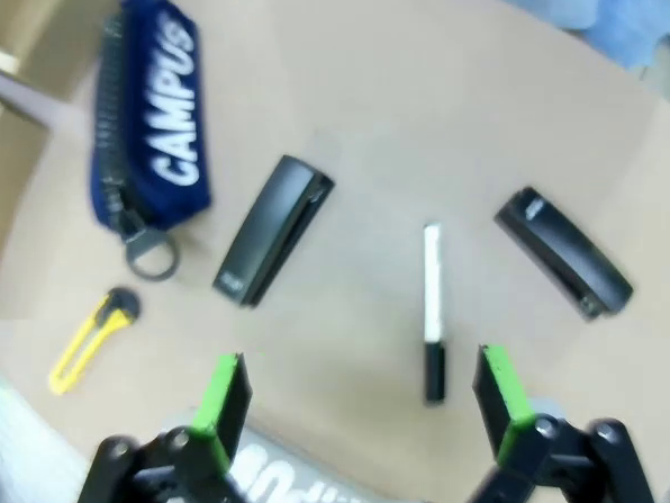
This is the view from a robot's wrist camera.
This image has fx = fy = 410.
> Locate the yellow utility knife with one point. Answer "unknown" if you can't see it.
column 90, row 343
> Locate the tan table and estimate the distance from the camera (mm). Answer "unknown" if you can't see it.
column 427, row 111, 313 mm
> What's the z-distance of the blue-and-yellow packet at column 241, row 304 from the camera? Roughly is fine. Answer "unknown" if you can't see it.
unknown
